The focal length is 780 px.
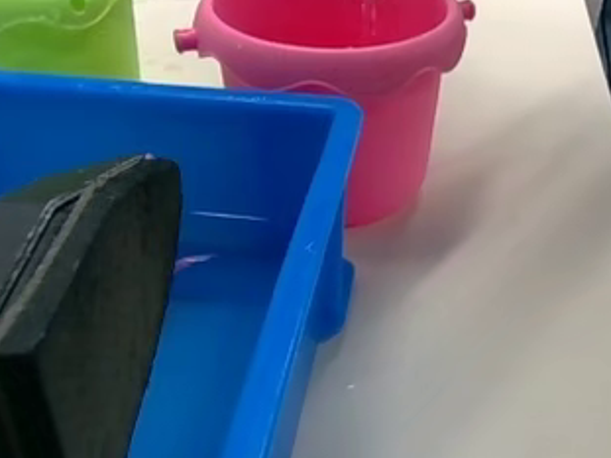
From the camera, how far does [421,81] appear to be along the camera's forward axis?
30.7 centimetres

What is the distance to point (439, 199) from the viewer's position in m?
0.365

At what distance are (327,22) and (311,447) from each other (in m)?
0.207

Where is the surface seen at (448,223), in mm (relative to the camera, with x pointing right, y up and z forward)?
(66, 2, 352)

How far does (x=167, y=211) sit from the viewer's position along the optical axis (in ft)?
0.310

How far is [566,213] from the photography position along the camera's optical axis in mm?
359

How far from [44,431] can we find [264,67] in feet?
0.801

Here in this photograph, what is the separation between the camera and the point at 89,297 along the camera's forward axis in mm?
68

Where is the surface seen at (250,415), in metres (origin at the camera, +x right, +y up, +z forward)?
(-0.012, -0.042, 0.175)

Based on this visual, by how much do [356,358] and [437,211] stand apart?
10.1cm

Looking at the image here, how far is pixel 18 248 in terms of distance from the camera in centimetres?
6.9

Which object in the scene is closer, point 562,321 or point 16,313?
point 16,313

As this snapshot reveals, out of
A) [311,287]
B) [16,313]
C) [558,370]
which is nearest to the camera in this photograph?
[16,313]

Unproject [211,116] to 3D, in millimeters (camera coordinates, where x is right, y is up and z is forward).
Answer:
(-34, 40, 285)

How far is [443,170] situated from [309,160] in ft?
0.396

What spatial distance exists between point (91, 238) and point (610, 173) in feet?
1.178

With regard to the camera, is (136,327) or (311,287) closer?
(136,327)

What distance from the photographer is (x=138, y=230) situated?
8.2 cm

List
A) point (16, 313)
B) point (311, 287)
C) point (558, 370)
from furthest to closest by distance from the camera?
1. point (558, 370)
2. point (311, 287)
3. point (16, 313)

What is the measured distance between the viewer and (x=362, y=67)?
0.288 meters

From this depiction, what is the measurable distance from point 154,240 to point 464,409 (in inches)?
8.03

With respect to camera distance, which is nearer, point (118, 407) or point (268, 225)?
point (118, 407)

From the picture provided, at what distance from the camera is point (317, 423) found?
0.259 m
